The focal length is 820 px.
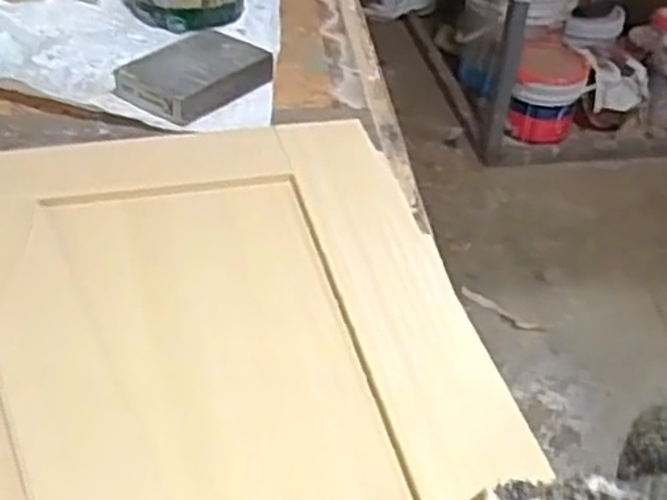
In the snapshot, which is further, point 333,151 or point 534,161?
point 534,161

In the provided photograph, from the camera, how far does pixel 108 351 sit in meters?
0.337

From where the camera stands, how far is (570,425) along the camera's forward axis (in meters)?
1.504

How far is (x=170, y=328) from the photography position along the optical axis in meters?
0.350

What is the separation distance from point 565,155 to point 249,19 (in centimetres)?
157.6

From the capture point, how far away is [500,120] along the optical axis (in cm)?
210.6

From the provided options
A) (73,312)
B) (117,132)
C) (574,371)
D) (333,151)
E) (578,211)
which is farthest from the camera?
(578,211)

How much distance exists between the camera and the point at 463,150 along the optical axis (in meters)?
2.167

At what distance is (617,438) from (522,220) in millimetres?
630

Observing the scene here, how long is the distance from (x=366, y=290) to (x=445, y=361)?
5.0cm

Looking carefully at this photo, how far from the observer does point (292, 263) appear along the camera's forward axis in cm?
37.8

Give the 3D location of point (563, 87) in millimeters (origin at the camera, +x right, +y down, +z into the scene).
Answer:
(585, -413, 2105)

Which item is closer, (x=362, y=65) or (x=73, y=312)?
(x=73, y=312)

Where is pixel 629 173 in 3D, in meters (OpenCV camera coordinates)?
(0.757, -0.197, 2.123)

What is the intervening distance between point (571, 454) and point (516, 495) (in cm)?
129.5

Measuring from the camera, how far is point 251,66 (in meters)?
0.603

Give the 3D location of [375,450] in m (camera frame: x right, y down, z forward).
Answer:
(0.015, 0.074, 0.303)

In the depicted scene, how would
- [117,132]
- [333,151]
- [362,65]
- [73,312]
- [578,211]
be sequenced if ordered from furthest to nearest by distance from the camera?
[578,211], [362,65], [117,132], [333,151], [73,312]

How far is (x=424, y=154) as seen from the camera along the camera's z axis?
2162 mm

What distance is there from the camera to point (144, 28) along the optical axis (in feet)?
2.265

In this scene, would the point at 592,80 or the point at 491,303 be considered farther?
the point at 592,80

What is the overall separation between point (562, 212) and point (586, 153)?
0.810 ft

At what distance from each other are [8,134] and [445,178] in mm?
1611
